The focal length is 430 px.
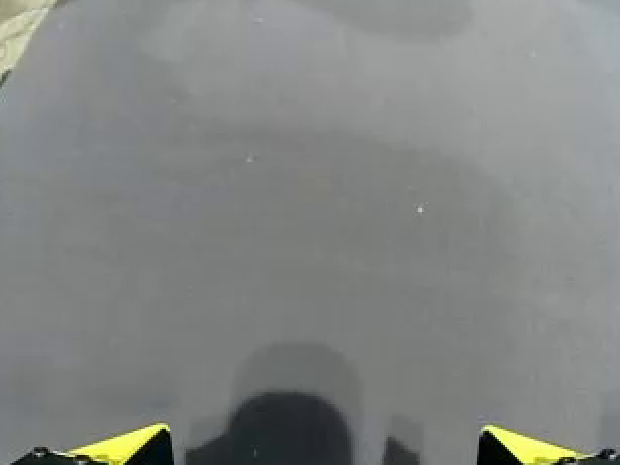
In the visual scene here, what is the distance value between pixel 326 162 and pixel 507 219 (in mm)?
122

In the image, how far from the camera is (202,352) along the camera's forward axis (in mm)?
223

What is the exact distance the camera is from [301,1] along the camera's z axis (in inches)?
12.72

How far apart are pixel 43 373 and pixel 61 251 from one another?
0.257 ft

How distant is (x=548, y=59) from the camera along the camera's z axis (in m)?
0.310

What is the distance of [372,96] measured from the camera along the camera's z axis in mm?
285

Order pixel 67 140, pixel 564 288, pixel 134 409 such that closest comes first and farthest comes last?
pixel 134 409 → pixel 564 288 → pixel 67 140

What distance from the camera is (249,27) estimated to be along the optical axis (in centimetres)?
31.0

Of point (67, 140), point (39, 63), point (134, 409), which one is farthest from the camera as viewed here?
point (39, 63)

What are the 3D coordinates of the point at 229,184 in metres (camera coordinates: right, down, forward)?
(-0.050, -0.030, 0.259)

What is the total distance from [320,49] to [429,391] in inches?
9.77

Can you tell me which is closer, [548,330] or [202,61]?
[548,330]

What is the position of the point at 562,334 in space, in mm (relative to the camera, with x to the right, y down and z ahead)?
(158, 61, 227)

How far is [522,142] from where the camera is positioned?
276 millimetres

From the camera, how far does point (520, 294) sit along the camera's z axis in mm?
236

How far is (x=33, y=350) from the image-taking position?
0.220m

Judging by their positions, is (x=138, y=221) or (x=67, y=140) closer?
(x=138, y=221)

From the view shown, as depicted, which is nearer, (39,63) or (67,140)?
(67,140)

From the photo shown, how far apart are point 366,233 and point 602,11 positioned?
0.407m

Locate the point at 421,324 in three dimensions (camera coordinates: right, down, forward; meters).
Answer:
(0.063, 0.051, 0.230)

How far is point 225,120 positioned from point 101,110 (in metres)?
0.100

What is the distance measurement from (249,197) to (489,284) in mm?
155

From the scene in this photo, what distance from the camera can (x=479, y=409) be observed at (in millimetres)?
212
